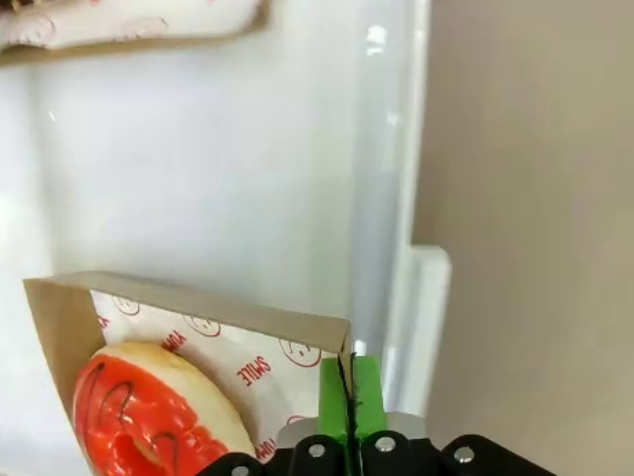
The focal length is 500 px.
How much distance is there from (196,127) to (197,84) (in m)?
0.016

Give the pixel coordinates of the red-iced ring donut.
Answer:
(150, 418)

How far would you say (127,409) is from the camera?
0.532 ft

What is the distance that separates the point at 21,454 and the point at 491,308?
11.55 inches

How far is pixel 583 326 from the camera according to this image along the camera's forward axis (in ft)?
0.702

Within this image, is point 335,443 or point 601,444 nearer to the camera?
point 335,443

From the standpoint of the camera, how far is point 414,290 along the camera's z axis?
18.2 cm

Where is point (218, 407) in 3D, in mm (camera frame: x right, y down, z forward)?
(-33, 56, 158)

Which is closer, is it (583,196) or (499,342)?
(583,196)

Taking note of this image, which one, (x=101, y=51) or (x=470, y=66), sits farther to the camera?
(x=470, y=66)

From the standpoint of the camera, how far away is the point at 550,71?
16.6 centimetres

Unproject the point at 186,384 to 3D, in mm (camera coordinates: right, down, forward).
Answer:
(-43, 48, 157)

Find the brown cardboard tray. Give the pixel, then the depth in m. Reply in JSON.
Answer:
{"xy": [197, 304], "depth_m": 0.169}

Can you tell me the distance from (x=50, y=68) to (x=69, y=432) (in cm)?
20.5

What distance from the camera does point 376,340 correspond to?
0.677ft

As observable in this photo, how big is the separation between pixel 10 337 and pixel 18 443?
3.57 inches

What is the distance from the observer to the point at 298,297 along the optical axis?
8.16 inches

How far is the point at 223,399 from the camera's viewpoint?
16.1cm

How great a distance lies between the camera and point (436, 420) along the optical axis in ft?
0.794
